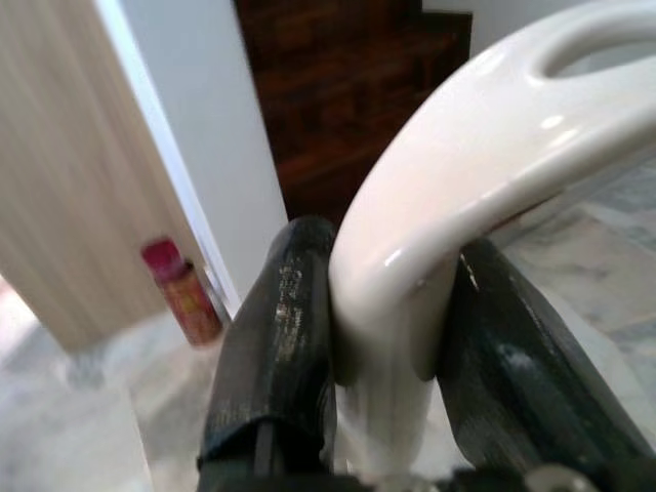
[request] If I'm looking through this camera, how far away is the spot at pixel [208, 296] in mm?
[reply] 1112 mm.
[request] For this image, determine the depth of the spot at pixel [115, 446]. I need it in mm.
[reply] 937 mm.
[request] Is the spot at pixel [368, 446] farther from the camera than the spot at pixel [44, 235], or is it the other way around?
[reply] The spot at pixel [44, 235].
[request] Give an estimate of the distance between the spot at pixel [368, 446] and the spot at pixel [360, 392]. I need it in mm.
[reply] 22 mm.
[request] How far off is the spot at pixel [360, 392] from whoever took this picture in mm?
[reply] 77 mm.
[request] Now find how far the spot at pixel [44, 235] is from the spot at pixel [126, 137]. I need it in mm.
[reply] 312 mm.
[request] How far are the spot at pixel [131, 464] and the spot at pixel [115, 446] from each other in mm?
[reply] 71 mm.
